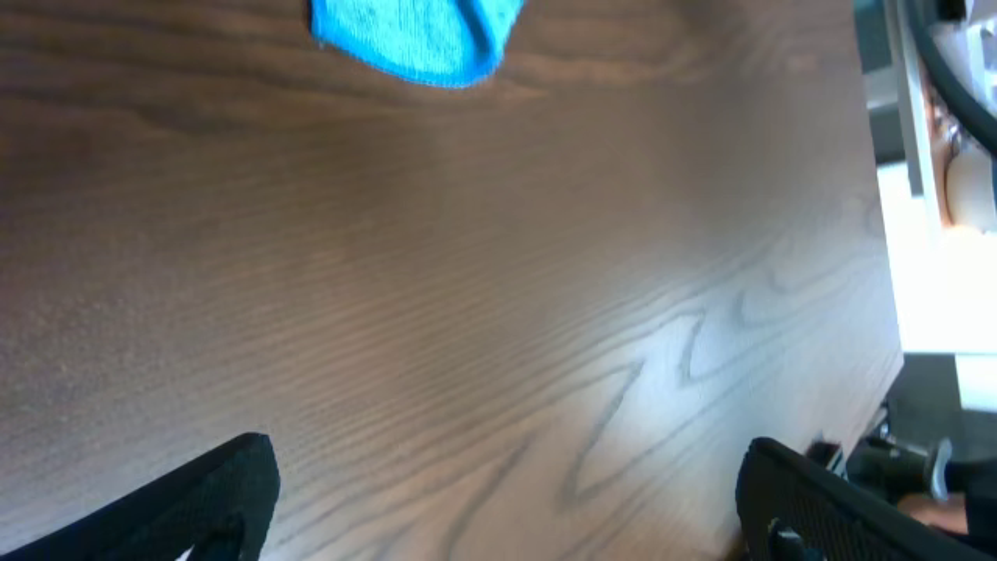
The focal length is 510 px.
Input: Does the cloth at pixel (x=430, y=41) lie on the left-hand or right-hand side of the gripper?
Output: Left, no doubt.
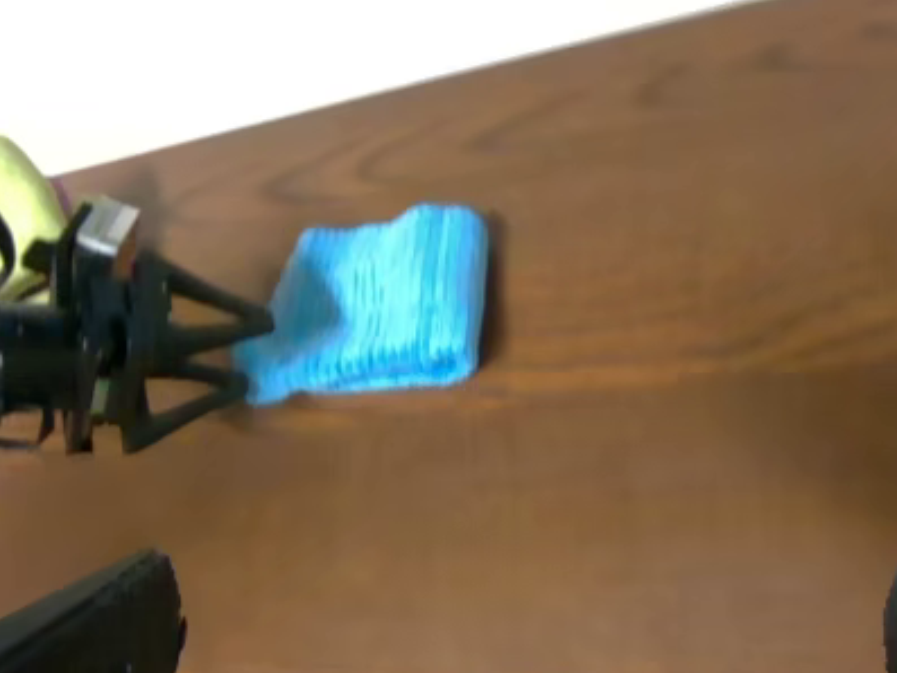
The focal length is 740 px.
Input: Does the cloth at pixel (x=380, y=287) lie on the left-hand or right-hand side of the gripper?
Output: Left, no doubt.
